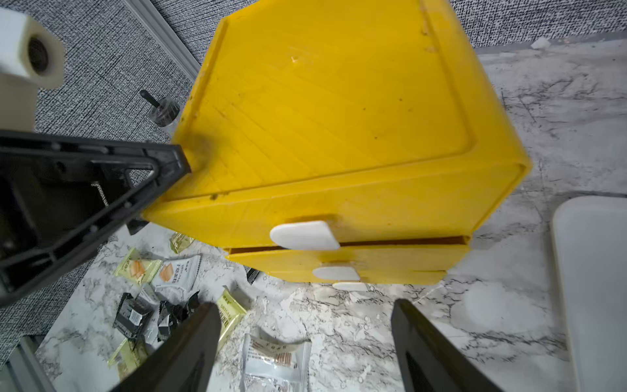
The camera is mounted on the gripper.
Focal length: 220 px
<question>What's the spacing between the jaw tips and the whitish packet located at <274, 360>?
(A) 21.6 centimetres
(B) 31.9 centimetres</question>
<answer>(A)</answer>
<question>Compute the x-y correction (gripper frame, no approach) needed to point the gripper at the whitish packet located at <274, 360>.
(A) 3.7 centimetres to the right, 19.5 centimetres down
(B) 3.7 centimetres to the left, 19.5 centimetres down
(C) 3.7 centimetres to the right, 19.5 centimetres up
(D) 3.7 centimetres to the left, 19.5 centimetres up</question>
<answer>(B)</answer>
